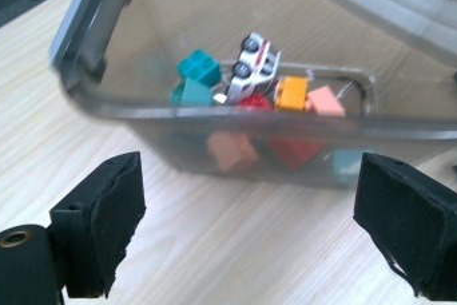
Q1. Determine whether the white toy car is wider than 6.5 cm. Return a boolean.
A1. False

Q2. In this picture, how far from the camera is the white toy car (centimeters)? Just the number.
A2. 24.8

